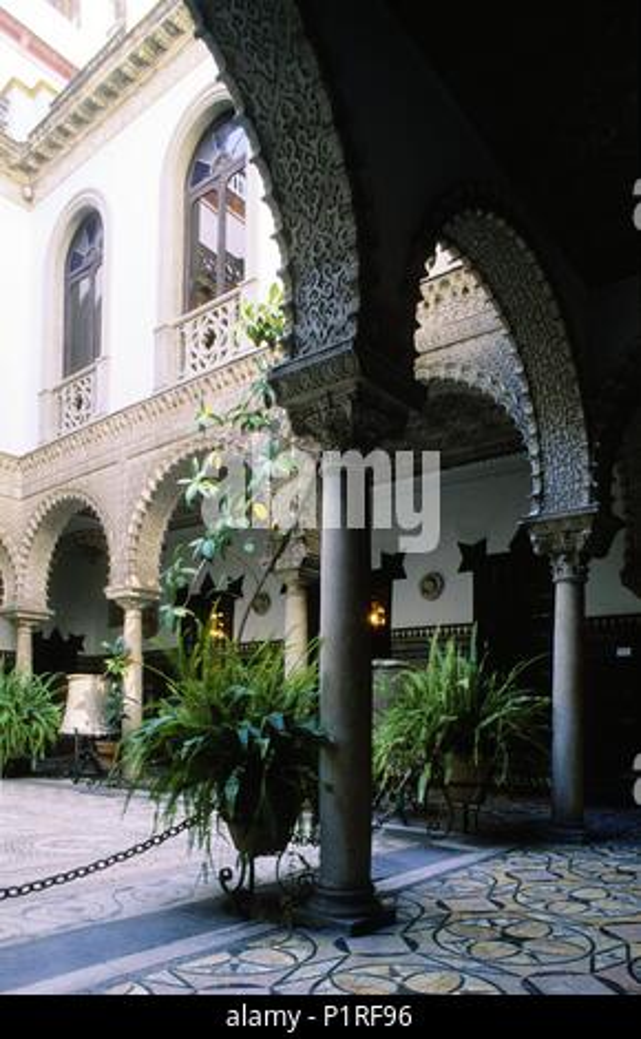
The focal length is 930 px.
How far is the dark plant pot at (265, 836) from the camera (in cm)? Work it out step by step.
Edges: (227, 828), (296, 821)
True size ≈ 32.3 cm
Size in pixels = √((296 - 227)² + (828 - 821)²) = 69 px
Depth = focal length · true size / size in pixels = 930 · 32.3 / 69 = 435.3 cm
